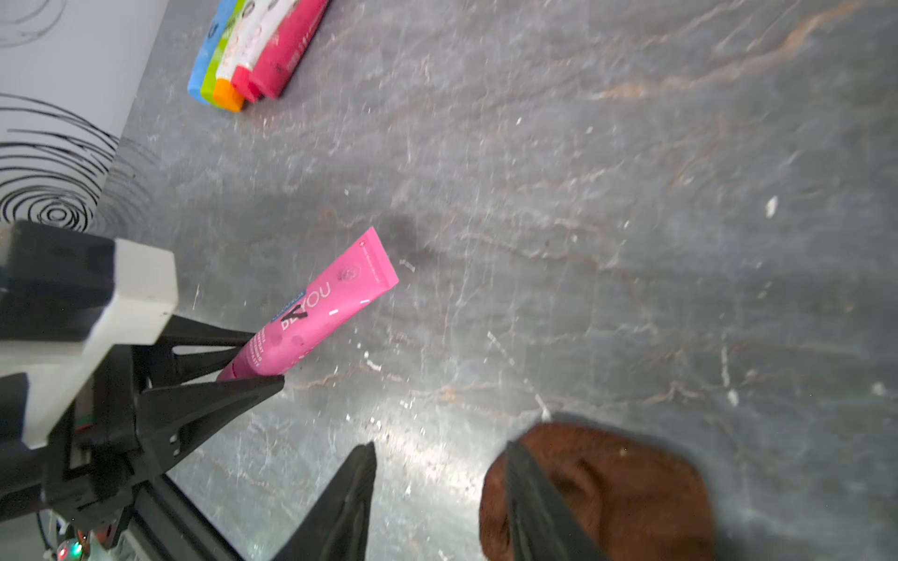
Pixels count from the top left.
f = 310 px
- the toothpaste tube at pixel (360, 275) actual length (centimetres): 12
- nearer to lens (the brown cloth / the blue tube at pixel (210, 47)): brown cloth
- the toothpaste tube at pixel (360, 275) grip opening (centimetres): 3
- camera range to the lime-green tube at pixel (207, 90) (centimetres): 35
